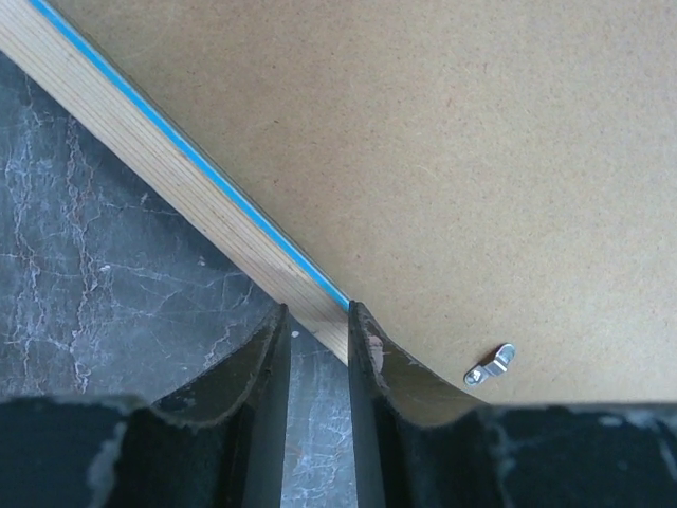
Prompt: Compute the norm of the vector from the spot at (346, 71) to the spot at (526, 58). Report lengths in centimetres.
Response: 5.3 centimetres

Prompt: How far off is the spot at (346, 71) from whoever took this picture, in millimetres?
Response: 133 millimetres

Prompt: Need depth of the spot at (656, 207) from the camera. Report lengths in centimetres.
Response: 16.0 centimetres

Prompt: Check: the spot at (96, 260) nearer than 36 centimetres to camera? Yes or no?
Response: yes

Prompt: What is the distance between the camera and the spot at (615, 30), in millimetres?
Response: 136 millimetres

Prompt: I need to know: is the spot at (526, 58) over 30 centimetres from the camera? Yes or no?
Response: no

